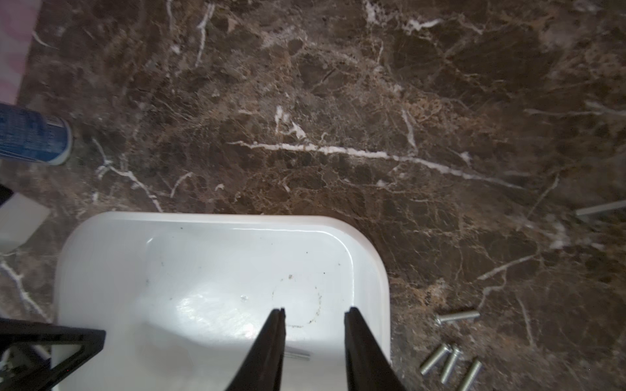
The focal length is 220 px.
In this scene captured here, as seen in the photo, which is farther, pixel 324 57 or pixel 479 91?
pixel 324 57

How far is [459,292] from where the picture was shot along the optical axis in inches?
7.40

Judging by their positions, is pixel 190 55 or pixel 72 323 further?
pixel 190 55

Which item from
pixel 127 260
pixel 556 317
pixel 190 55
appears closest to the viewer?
pixel 556 317

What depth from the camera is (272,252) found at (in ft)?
0.730

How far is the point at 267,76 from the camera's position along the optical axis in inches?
9.40

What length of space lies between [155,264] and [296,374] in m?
0.182

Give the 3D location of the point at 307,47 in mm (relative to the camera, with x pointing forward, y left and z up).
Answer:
(228, 6, 142)

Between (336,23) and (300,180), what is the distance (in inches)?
5.88

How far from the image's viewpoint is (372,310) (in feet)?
0.629

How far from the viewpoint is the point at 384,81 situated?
208 millimetres

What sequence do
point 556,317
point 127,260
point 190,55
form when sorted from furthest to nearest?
point 190,55
point 127,260
point 556,317

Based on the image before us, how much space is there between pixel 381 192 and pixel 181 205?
23.0cm

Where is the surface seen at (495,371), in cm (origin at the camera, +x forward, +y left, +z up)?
(18.0, -14.8, -13.4)

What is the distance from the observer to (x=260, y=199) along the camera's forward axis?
237 mm

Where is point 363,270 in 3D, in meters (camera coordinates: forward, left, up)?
(0.203, -0.046, -0.065)

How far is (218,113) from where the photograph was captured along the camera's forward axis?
0.833ft

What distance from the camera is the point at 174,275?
23.9 cm

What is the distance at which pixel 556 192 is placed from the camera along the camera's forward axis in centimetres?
17.3

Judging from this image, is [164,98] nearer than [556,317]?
No

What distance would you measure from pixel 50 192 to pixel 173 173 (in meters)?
0.232

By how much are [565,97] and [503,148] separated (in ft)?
0.176

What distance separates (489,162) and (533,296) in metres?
0.104
